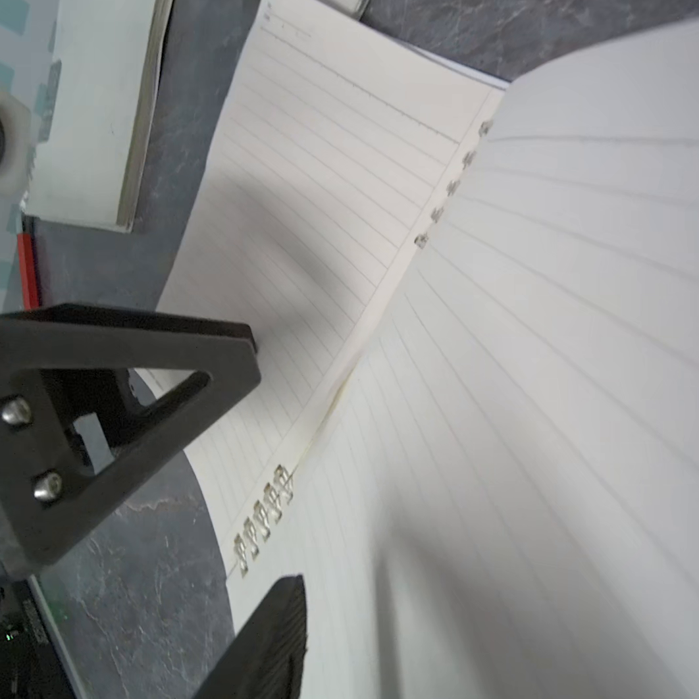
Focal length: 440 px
fingertips to the notebook at x=96, y=112	406 millimetres
the lined page at x=351, y=122 target offset from the jaw tips	left: 23 millimetres, up: 89 millimetres, forward: 154 millimetres
